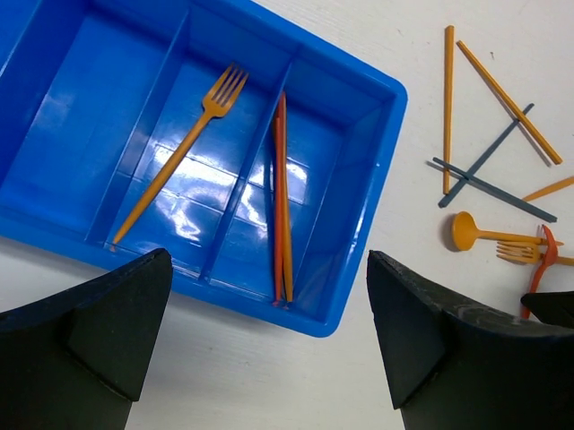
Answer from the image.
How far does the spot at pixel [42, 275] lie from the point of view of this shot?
10.5 in
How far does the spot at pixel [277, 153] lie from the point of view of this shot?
12.1 in
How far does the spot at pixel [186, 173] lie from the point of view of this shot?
11.7 in
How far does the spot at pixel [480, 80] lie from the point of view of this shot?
15.7 in
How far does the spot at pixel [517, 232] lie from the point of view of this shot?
15.7 in
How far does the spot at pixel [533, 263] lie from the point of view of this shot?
15.9 in
